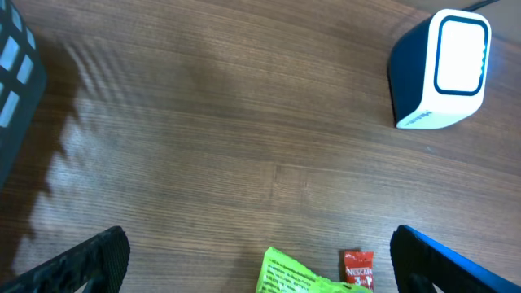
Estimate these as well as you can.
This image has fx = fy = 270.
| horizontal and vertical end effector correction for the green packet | right: 3.4cm and down: 14.5cm |
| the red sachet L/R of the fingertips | right |
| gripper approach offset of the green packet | 9.8cm |
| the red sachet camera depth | 28.5cm |
